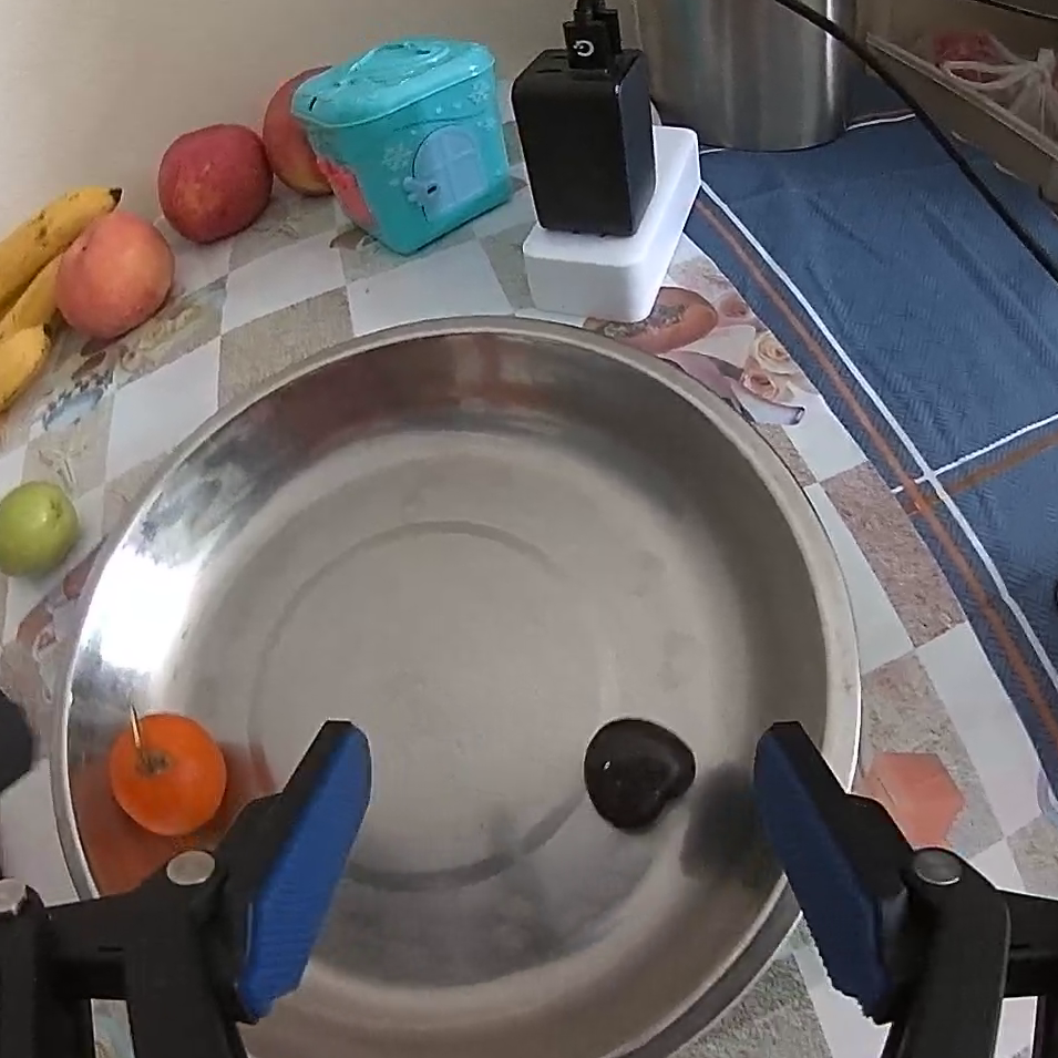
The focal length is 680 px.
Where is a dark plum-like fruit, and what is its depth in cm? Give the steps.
Position in the image: (637, 769)
Edges: (595, 809), (672, 732)
Size in pixels = √((672 - 595)² + (809 - 732)²) = 109 px
Physical size ≈ 2.6 cm
Depth = focal length · physical size / size in pixels = 680 · 2.6 / 109 = 16.2 cm
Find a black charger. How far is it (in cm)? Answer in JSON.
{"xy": [586, 141], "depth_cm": 19.4}
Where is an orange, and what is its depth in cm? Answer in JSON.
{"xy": [167, 772], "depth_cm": 16.0}
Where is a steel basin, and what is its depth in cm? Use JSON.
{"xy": [450, 371], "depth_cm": 21.9}
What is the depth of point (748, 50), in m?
0.263
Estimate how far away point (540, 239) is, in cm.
23.9
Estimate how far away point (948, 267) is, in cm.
24.4
